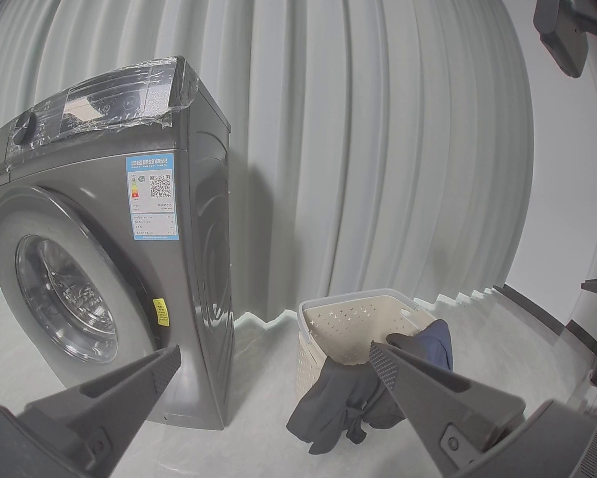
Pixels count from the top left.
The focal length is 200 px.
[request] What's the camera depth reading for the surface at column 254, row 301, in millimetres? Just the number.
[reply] 935
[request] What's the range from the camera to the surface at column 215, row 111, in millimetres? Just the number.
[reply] 352
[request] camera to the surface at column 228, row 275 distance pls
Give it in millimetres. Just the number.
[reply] 602
